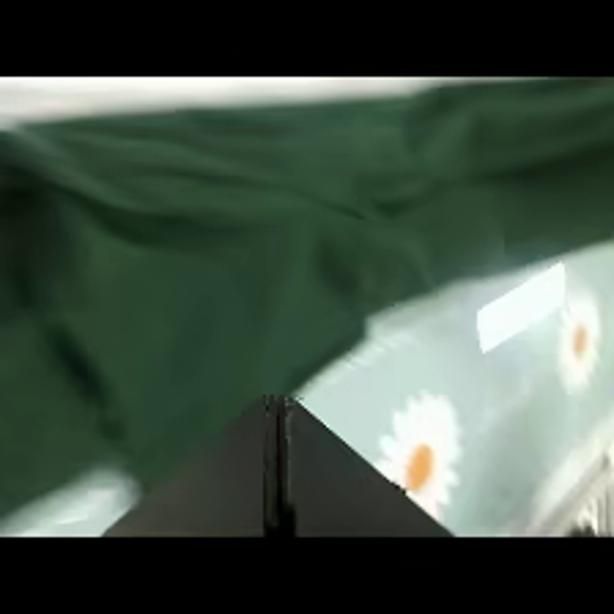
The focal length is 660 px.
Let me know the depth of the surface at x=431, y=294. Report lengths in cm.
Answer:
It's roughly 48 cm from the lens.
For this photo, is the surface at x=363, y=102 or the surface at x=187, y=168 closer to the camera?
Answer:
The surface at x=187, y=168, I think.
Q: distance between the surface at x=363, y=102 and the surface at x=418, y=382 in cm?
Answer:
Straight line: 20 cm.
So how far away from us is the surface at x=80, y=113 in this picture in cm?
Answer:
I'd estimate 27 cm.
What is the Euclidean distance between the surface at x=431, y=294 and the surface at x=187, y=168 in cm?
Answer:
Best guess: 23 cm.
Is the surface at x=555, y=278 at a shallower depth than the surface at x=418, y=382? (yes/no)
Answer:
No.
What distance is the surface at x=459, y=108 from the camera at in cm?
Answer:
Its depth is about 48 cm.
